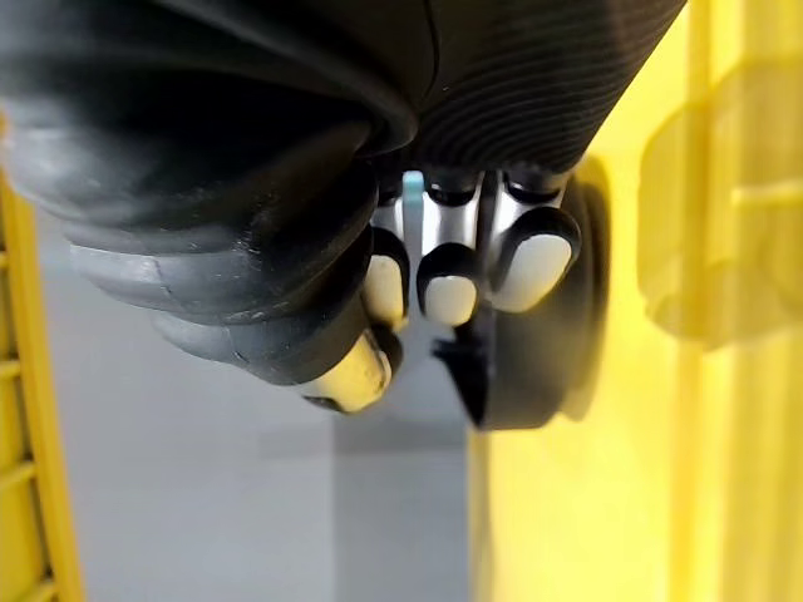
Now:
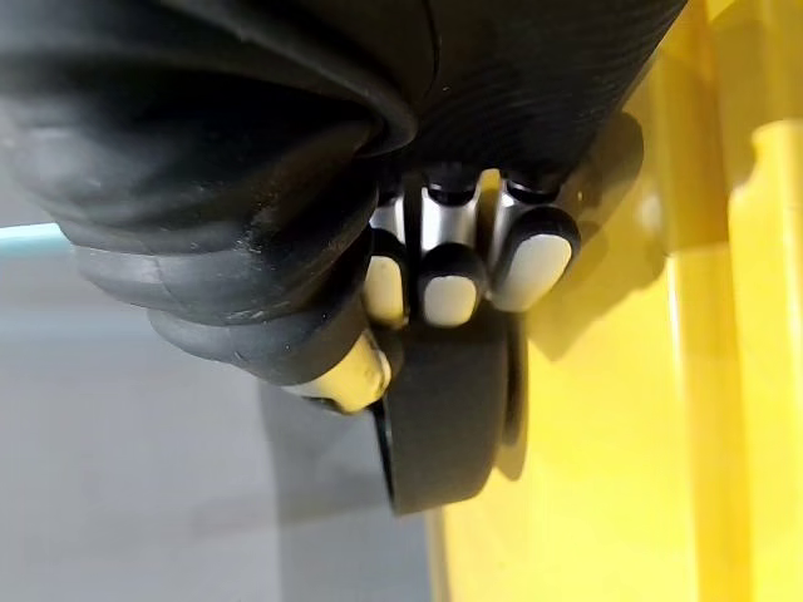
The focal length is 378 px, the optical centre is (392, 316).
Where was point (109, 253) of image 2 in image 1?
on the gripper
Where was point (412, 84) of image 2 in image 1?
on the gripper
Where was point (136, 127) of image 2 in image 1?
on the gripper
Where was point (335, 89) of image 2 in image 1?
on the gripper
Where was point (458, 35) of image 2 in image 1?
on the gripper
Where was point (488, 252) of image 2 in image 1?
on the gripper
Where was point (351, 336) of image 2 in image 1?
on the gripper
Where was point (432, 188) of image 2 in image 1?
on the gripper
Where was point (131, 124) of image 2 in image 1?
on the gripper
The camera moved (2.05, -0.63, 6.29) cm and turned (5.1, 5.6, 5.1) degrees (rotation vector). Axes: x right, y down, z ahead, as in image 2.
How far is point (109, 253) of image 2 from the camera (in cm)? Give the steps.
Same point in image 1: it moves with the camera, so can't triangulate
Depth ≈ 5.7 cm
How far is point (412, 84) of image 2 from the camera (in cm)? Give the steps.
Same point in image 1: it moves with the camera, so can't triangulate
Depth ≈ 6.1 cm
